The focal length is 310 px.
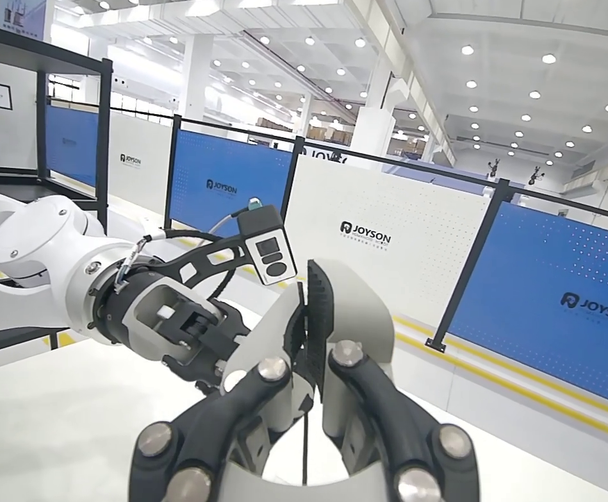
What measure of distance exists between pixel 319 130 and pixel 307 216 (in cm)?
461.6

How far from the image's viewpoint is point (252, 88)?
6.434 meters

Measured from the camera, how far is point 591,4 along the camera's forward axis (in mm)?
2946

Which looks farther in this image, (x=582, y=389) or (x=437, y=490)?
(x=582, y=389)

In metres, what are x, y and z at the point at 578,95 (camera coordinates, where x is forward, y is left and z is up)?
(4.383, -4.142, 2.365)

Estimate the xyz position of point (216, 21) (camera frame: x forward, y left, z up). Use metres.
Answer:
(4.846, 1.373, 3.510)

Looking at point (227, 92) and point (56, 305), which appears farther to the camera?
point (227, 92)

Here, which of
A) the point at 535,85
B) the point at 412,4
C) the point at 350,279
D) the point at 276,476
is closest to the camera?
the point at 350,279

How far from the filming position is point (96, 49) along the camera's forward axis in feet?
17.226

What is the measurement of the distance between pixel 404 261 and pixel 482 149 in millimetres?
6012

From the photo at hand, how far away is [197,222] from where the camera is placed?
103.04 inches

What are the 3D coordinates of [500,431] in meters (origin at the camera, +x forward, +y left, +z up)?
(1.455, -0.987, -0.919)

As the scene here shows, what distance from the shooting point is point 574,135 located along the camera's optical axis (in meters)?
5.403

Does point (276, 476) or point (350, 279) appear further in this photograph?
point (276, 476)

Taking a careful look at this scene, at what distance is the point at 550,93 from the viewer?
4.624m

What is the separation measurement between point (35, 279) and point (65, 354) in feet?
1.022

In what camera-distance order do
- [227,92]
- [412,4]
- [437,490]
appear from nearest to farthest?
[437,490]
[412,4]
[227,92]

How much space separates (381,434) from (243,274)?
239.6cm

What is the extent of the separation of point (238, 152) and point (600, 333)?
8.451 feet

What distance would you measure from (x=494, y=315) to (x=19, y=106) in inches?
153.67

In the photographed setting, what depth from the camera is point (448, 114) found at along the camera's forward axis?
6452mm

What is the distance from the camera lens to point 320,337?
0.353 feet

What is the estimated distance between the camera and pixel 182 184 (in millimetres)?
2601
